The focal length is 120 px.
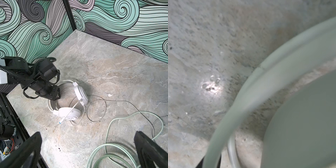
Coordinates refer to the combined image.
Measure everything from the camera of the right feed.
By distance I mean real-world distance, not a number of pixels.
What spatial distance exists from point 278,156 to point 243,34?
65 mm

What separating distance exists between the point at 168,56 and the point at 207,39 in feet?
0.09

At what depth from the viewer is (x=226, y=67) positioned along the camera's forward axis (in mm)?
74

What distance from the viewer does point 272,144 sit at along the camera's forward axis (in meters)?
0.08

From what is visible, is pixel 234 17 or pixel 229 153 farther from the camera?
pixel 229 153

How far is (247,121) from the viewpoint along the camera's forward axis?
89 millimetres

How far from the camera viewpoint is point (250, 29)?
0.212ft

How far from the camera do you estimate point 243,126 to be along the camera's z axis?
91 mm

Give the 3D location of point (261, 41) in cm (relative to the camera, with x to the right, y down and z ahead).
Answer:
(0.5, -2.3, 6.7)

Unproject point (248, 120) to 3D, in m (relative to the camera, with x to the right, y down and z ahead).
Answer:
(-0.003, 0.025, 0.089)

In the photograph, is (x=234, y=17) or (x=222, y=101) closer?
(x=234, y=17)

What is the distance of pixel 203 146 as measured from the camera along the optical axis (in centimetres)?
10.2

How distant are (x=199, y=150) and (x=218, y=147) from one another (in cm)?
3.4

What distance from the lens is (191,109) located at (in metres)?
0.09

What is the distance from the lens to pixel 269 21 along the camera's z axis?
6.3 cm

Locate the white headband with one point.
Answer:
(248, 90)

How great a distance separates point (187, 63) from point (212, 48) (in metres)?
0.02

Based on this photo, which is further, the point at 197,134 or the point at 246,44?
the point at 197,134
